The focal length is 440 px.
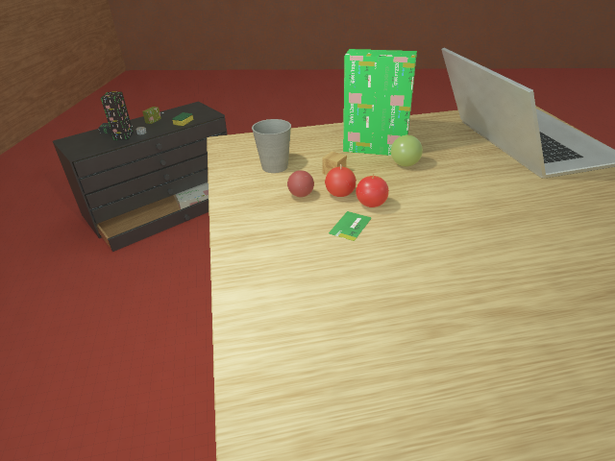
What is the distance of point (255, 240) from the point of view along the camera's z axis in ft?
2.705

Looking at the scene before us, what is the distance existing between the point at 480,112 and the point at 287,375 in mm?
841

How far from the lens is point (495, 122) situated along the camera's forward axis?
3.440 ft

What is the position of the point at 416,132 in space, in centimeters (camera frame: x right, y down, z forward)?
(29.7, -26.9, 120.3)

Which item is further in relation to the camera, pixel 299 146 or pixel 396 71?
pixel 299 146

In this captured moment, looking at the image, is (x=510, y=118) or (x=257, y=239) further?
(x=510, y=118)

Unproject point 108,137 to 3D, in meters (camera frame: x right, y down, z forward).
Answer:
(-0.936, -0.435, 2.072)

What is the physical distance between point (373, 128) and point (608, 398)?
72.2 cm

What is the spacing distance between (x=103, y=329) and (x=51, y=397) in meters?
0.288

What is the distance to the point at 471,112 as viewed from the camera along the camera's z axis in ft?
3.783

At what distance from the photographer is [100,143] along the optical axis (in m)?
2.021

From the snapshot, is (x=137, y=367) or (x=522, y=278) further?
(x=137, y=367)

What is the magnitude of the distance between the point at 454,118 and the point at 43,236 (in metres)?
1.955

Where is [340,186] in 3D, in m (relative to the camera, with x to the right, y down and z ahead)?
(0.068, -0.089, 0.902)

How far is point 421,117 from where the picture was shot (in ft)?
4.217

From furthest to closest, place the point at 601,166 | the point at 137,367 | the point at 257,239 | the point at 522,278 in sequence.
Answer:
the point at 137,367
the point at 601,166
the point at 257,239
the point at 522,278

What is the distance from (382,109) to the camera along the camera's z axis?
1029mm

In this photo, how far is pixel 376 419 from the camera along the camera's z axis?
20.72 inches

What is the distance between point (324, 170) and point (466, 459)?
0.676 meters

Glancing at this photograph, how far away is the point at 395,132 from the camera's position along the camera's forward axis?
1053mm

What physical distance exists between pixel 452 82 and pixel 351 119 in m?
0.320

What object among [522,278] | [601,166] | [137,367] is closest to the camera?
[522,278]

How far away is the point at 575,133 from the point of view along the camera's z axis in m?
1.136
